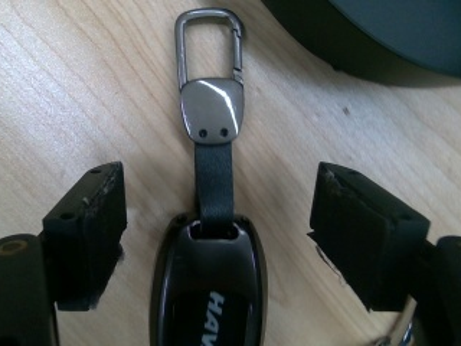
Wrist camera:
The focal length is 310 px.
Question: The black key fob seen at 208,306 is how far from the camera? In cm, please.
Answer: 9.0 centimetres

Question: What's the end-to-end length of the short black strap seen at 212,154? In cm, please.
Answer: 2.6 centimetres

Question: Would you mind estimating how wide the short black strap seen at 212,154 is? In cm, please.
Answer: 1.0 centimetres

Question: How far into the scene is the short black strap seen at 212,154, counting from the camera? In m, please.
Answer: 0.092 metres

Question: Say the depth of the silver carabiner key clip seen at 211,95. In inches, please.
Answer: 3.9 inches

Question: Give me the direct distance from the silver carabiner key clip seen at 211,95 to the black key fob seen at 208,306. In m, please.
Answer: 0.063 metres

